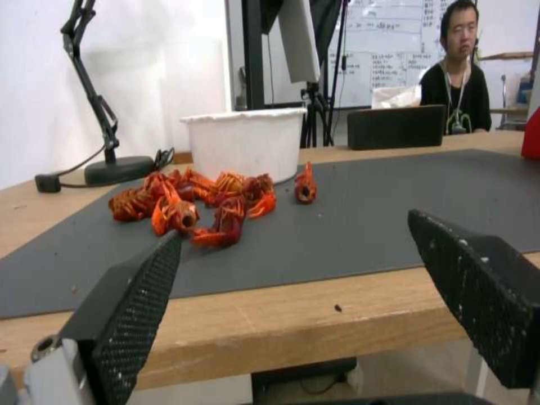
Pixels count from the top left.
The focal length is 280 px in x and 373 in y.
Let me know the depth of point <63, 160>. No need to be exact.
74 centimeters

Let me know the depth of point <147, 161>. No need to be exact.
62 centimeters

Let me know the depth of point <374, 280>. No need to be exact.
21 centimeters

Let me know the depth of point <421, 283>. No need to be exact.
20 centimeters

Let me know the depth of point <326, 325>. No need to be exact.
17 centimeters

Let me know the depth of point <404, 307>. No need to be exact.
18 centimeters

